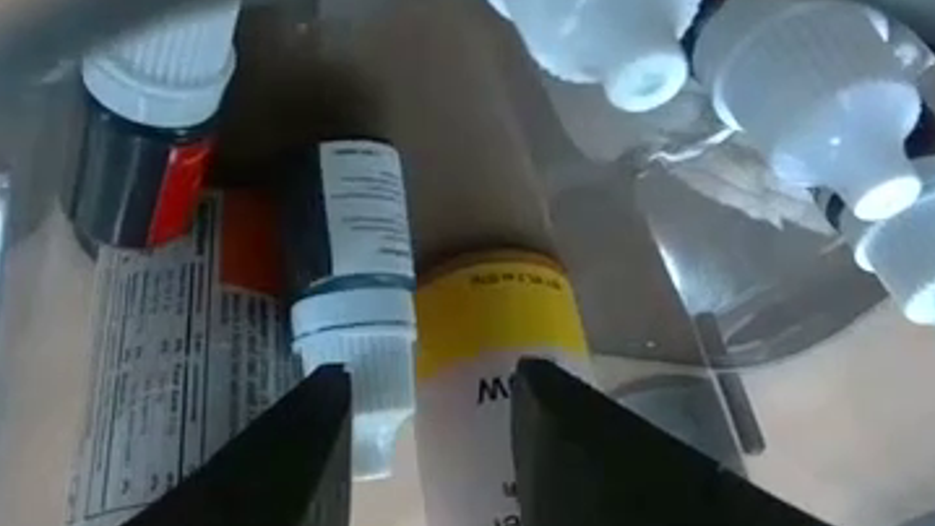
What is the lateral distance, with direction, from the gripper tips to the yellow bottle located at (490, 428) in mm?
Right: 11 mm
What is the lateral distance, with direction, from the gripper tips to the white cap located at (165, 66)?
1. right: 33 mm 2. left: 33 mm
2.
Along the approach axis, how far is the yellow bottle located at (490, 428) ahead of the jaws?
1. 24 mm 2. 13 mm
1.
